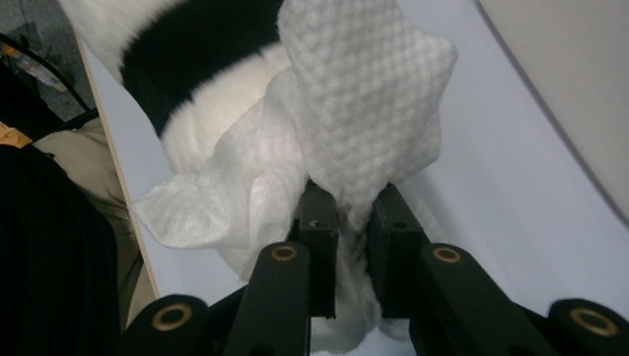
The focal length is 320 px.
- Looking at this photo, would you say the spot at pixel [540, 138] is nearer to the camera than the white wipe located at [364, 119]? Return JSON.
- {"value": false}
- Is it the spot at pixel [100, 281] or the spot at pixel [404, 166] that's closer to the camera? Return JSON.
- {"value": "spot at pixel [404, 166]"}
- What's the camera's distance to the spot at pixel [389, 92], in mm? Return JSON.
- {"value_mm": 83}
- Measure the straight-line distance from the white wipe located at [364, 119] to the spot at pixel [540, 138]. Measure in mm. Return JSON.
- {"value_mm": 204}
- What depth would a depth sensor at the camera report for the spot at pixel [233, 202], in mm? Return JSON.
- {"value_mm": 109}
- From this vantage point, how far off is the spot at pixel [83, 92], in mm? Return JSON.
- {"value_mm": 1089}
